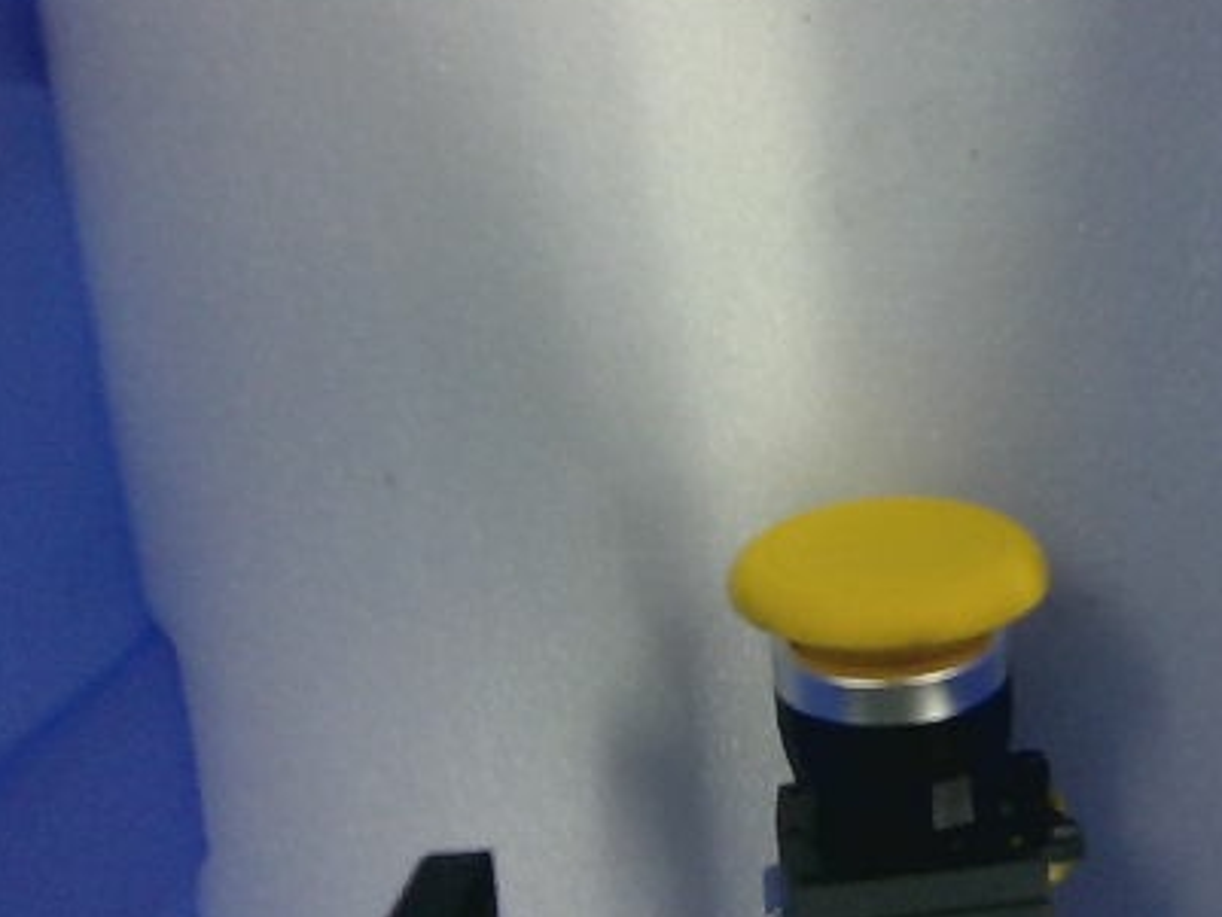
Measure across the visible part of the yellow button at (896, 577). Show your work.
Physical size: about 4.0 cm
Endpoints: (733, 598), (1045, 559)
Size in the image = sqrt((1045 - 733)^2 + (598 - 559)^2) = 314 px
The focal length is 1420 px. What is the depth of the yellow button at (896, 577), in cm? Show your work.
Distance from the camera = focal length * physical size / size in the image = 1420 * 4.0 / 314 = 18.1 cm
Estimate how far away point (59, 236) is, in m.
0.175
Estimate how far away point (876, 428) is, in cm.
19.2
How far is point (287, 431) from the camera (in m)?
0.186
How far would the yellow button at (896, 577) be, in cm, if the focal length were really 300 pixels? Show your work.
Distance from the camera = focal length * physical size / size in the image = 300 * 4.0 / 314 = 3.8 cm
